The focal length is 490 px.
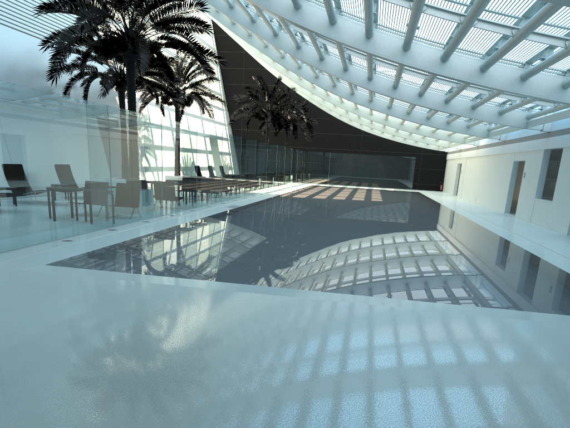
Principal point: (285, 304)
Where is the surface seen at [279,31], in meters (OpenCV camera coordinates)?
(-0.19, -9.95, 17.71)

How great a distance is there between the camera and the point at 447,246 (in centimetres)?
1158

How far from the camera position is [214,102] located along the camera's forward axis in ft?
129

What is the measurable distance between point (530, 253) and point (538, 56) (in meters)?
4.36

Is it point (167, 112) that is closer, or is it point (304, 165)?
point (167, 112)

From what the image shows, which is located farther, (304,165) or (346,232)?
(304,165)

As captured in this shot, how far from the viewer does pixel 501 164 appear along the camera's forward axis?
23419 mm

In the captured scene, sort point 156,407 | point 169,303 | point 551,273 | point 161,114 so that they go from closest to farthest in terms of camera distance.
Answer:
1. point 156,407
2. point 169,303
3. point 551,273
4. point 161,114

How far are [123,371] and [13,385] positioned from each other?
767mm

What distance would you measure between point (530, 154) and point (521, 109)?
2547 millimetres

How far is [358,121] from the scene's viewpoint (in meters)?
35.0

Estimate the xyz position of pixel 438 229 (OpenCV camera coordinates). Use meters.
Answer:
(4.72, -2.30, 14.90)

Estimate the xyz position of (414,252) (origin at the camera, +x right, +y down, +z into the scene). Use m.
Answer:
(2.82, -1.13, 10.53)

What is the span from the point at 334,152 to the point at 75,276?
38.4m

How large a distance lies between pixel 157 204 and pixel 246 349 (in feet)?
33.3

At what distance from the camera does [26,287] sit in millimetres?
6065

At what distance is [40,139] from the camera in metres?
8.56

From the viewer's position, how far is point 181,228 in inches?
473

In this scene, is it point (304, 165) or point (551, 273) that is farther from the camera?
point (304, 165)

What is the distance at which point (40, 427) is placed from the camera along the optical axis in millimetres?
3038

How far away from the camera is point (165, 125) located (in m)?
13.6

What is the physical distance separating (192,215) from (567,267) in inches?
394

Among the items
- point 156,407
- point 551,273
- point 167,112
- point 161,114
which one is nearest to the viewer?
point 156,407
